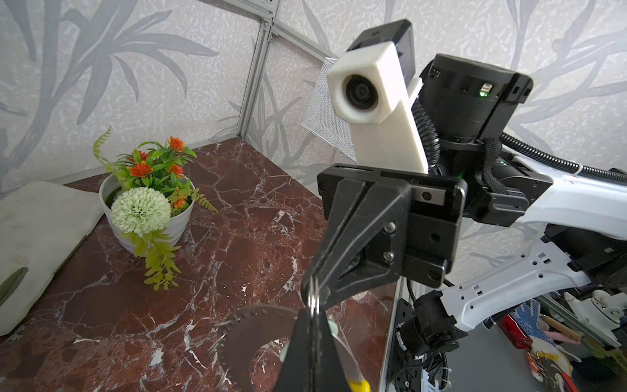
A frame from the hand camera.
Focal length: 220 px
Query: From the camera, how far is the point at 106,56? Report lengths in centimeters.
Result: About 42.2 centimeters.
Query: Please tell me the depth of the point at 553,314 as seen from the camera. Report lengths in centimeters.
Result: Around 92.6 centimeters.
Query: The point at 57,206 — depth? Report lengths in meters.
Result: I'd estimate 0.392 meters.
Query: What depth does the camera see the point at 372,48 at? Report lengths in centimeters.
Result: 11.0 centimeters or so.
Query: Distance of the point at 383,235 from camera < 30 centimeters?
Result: Yes.
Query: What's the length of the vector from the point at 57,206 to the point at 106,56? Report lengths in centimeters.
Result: About 27.7 centimeters, straight-line.
